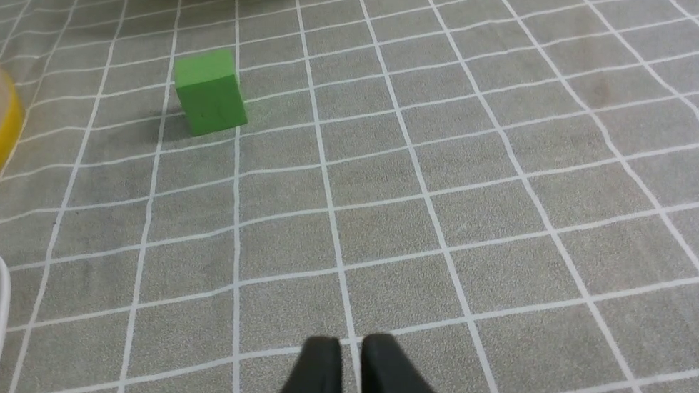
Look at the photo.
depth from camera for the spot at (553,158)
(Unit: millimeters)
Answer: 334 mm
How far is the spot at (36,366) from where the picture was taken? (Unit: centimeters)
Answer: 27.2 cm
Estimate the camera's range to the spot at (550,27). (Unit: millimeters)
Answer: 435 mm
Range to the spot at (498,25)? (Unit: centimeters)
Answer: 44.6 cm
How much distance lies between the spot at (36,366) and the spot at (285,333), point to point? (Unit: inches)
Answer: 4.3 in
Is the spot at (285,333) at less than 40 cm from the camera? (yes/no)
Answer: yes
